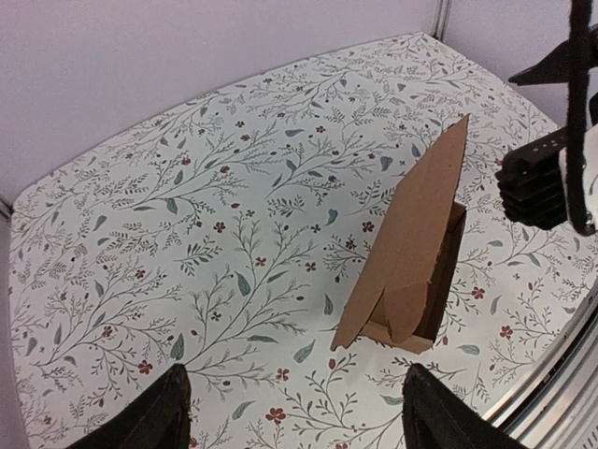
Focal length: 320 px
how much behind the spot at (x=261, y=400) is the spot at (x=348, y=20)
[a] 22 centimeters
[b] 10 centimeters
[c] 33 centimeters
[d] 15 centimeters
Answer: [c] 33 centimeters
Distance of the spot at (x=330, y=438) relative to the spot at (x=261, y=400)?
[a] 8 centimeters
[b] 13 centimeters
Answer: [a] 8 centimeters
What's the depth of the spot at (x=330, y=438) in this frame?
[a] 27 centimeters
[b] 49 centimeters
Answer: [a] 27 centimeters
Quick one: depth of the spot at (x=57, y=181)?
[a] 24 centimeters
[b] 51 centimeters
[c] 16 centimeters
[d] 35 centimeters
Answer: [b] 51 centimeters
From where the camera stands, is the spot at (x=315, y=145) or the spot at (x=264, y=51) closer?
[a] the spot at (x=315, y=145)
[b] the spot at (x=264, y=51)
Answer: [a] the spot at (x=315, y=145)
